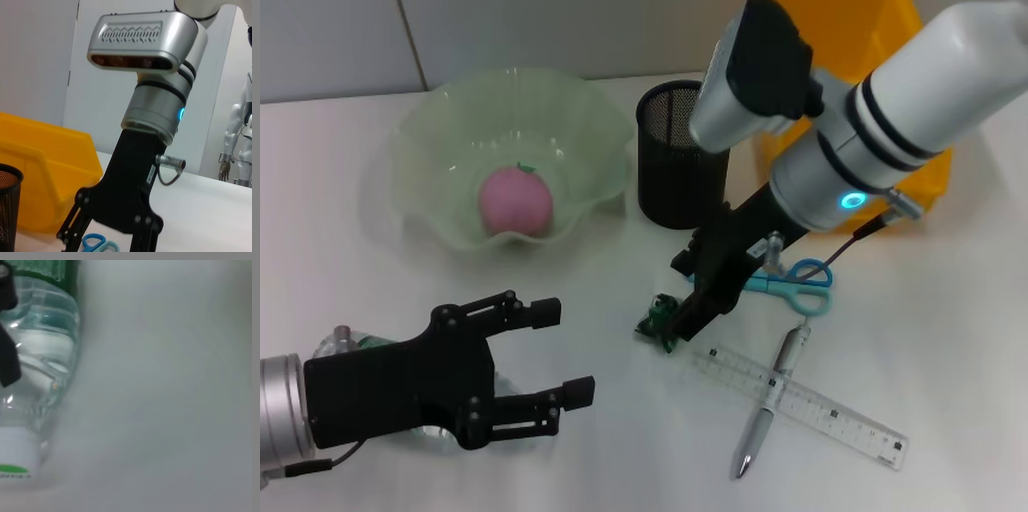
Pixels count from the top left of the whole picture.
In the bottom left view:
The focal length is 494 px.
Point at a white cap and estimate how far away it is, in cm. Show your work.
Pixel: (5, 455)
Edge pixels: (6, 427), (6, 478)
Span in pixels = 478 - 427 = 51 px
Physical span ≈ 2.4 cm
Depth = focal length * physical span / span in pixels = 494 * 2.4 / 51 = 23.2 cm
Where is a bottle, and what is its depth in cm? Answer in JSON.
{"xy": [33, 299], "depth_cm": 25.4}
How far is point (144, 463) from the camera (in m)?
0.259
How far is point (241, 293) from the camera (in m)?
0.311
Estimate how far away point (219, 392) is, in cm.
27.7
